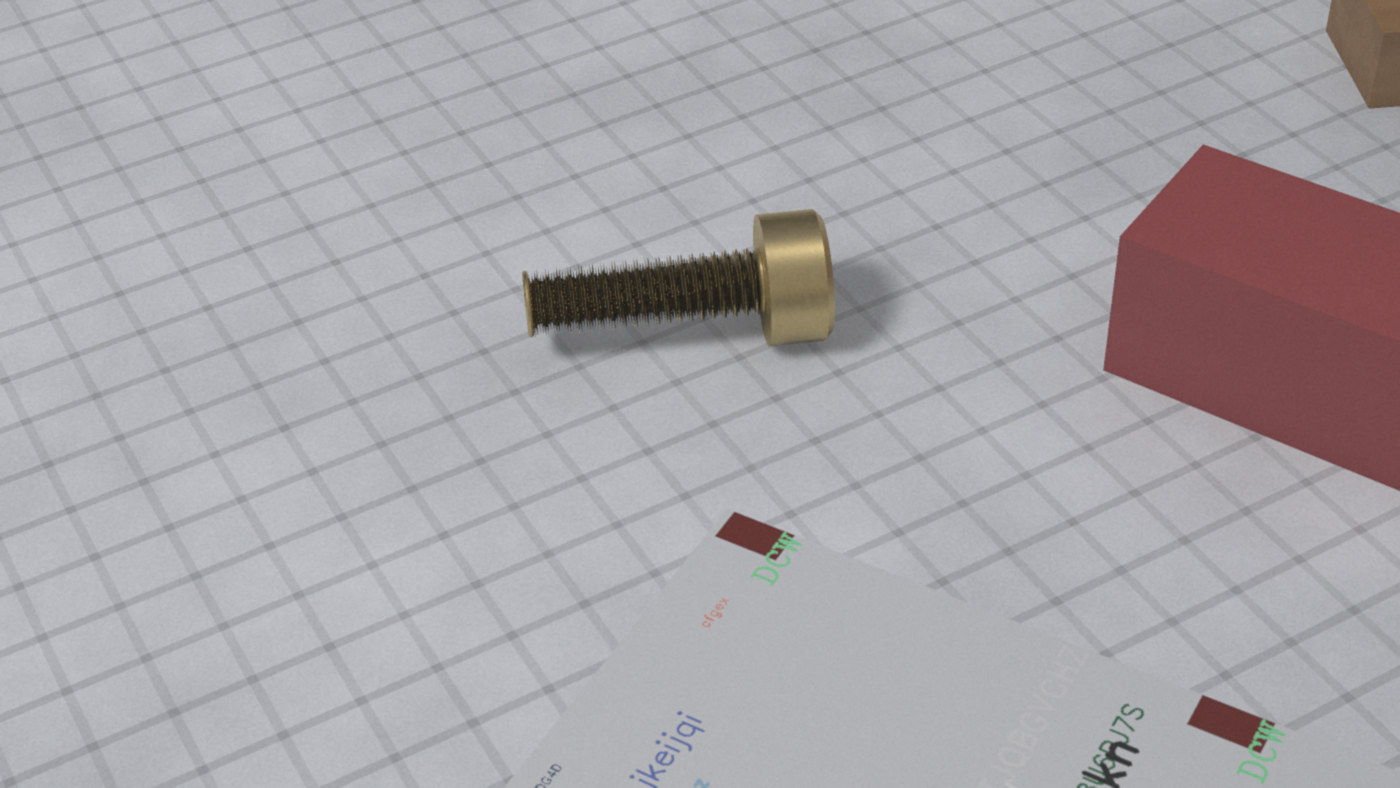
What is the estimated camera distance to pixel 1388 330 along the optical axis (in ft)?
1.464

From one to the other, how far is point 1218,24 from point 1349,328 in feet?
0.581

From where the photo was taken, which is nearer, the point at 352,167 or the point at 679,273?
the point at 679,273

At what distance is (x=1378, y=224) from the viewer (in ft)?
1.549

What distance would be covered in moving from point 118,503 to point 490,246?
11.5 cm

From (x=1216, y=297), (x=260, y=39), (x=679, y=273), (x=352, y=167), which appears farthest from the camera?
(x=260, y=39)

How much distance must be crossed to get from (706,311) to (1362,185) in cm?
17.4

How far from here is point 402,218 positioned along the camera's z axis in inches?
21.59

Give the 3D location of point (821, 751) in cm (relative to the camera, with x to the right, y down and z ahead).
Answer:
(2.2, 6.4, 38.9)

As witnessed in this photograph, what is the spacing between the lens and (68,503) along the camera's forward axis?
476 mm

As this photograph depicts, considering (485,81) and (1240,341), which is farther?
(485,81)

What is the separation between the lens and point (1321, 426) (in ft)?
1.538

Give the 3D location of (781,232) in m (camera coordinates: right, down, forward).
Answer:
(0.018, -0.036, 0.490)

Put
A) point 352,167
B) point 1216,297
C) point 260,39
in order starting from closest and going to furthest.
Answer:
point 1216,297
point 352,167
point 260,39

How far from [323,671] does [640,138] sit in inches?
7.49

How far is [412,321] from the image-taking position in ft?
1.701

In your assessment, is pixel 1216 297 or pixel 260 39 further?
pixel 260 39

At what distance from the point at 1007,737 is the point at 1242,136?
9.11 inches

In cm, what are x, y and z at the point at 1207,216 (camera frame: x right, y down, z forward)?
(11.1, -3.9, 47.6)

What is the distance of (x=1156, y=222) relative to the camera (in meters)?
0.475

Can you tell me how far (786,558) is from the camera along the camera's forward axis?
42.4 cm

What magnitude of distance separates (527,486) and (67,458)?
0.104 metres

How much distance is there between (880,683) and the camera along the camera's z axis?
1.313 ft
